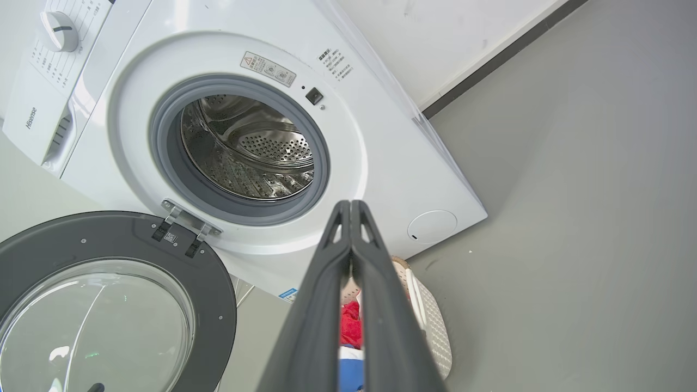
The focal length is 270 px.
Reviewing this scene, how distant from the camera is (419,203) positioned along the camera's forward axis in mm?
576

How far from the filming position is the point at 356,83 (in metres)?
0.414

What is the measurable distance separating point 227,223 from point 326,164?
292 mm

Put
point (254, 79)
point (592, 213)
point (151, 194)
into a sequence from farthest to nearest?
point (151, 194), point (592, 213), point (254, 79)

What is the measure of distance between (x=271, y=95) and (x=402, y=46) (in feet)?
2.187

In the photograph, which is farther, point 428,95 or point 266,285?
point 428,95

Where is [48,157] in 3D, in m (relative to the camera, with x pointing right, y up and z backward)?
(-0.585, 0.071, -0.505)

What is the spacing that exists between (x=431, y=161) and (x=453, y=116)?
1.863ft

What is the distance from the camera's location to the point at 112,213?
1.683ft

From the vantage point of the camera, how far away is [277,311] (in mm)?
1043

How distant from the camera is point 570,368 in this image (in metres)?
0.389

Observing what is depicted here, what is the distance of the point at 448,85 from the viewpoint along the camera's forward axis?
0.985m

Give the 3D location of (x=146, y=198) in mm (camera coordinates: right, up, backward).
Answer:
(-430, -12, -576)

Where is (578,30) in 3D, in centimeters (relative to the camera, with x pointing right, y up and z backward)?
(71.3, 50.0, -78.2)

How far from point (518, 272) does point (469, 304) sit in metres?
0.117

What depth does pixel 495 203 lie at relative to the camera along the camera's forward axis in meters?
0.651

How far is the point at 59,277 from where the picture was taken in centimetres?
43.6

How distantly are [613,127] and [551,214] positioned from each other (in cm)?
24.0

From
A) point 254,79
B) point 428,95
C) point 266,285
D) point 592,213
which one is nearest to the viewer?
point 254,79

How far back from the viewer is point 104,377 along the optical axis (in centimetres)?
45.3

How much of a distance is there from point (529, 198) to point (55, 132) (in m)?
0.960

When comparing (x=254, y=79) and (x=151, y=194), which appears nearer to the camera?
(x=254, y=79)

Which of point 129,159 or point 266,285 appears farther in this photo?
point 266,285
